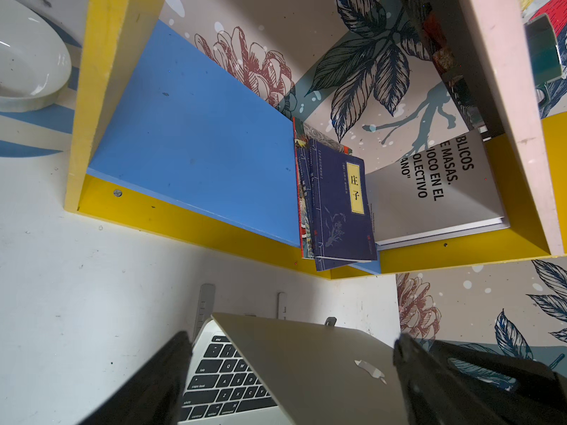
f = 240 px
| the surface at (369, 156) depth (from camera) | 77.6 centimetres. |
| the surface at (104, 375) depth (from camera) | 29.3 centimetres. |
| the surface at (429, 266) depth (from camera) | 42.2 centimetres. |
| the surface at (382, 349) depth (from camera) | 33.8 centimetres. |
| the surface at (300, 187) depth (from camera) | 37.7 centimetres. |
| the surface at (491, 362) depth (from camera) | 18.5 centimetres. |
